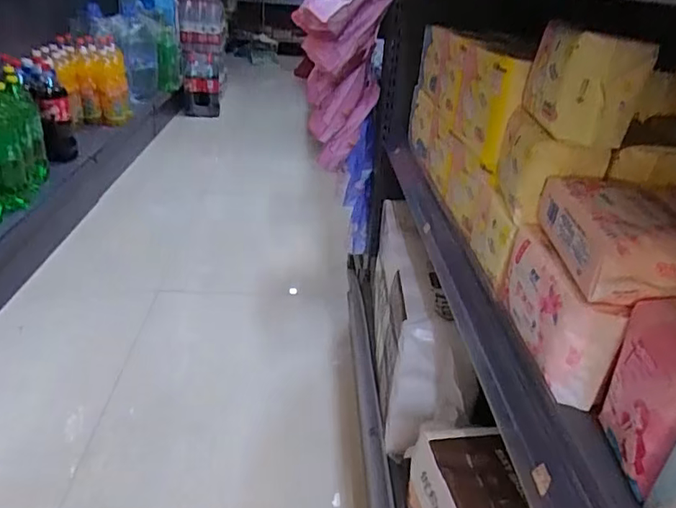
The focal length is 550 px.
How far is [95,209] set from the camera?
2.11 m

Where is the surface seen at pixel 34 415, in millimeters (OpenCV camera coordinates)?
(-758, 404, 1373)

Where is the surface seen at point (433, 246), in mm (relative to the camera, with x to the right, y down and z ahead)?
(176, -13, 1004)

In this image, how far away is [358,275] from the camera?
1394 mm

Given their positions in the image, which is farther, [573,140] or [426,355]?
[426,355]

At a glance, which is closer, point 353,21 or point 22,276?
point 353,21

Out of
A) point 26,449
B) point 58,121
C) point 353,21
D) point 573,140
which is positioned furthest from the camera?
point 58,121

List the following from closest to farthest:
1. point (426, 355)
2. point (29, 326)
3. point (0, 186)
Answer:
point (426, 355)
point (29, 326)
point (0, 186)

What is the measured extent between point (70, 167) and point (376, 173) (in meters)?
1.59

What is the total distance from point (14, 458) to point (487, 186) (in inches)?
48.92

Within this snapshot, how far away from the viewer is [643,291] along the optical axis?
378 millimetres

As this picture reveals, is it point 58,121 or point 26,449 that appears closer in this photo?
point 26,449

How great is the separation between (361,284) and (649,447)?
1042mm

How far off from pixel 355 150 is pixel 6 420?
1062 mm

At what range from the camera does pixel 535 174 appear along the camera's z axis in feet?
1.67

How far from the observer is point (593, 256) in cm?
39.5

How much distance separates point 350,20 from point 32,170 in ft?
4.29

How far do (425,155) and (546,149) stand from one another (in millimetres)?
474

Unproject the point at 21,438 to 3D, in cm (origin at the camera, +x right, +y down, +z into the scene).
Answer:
(-75.3, 44.0, 130.8)

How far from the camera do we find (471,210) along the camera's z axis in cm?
68.4

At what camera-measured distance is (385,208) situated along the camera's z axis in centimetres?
126.1

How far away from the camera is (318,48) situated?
135.4cm

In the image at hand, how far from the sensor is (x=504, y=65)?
1.977 feet
